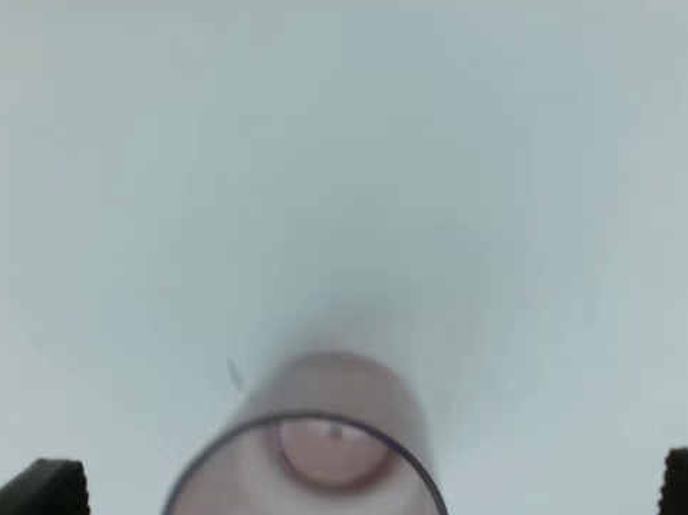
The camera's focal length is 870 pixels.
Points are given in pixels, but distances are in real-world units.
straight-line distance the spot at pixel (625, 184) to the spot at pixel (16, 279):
20.4 centimetres.
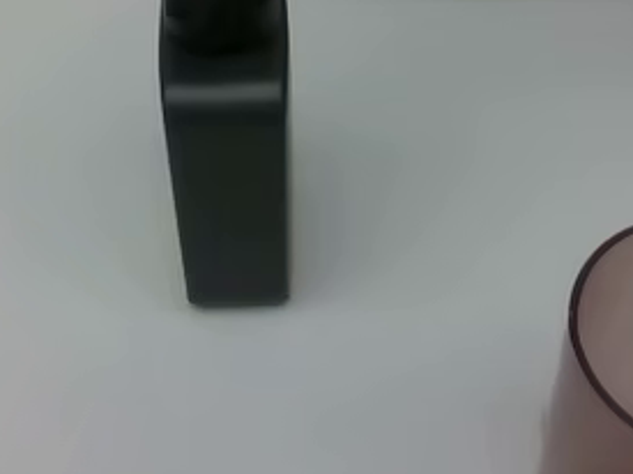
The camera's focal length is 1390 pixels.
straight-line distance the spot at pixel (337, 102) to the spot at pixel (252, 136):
13.6 centimetres.
